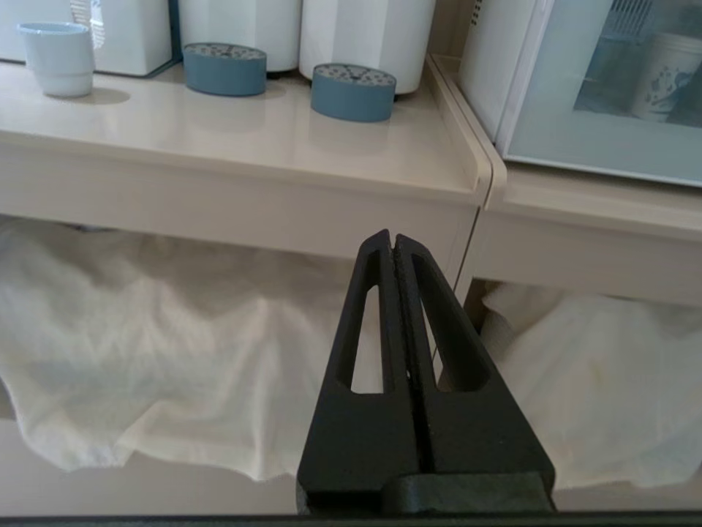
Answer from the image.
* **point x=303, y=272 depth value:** 31.6 in.
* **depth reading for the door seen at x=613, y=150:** 22.0 in.
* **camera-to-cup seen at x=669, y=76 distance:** 24.0 in.
